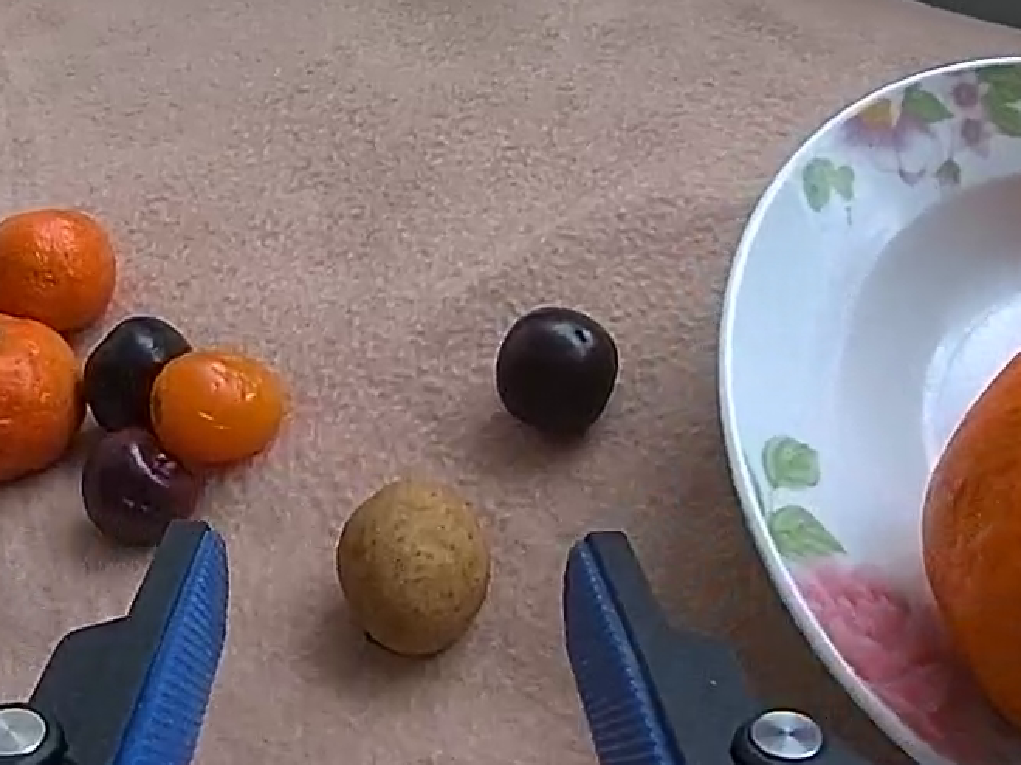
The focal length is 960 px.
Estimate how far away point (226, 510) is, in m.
0.196
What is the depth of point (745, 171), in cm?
22.4
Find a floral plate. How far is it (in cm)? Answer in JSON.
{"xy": [846, 264], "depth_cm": 17.5}
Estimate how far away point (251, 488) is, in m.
0.199
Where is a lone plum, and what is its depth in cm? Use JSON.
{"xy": [555, 372], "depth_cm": 18.2}
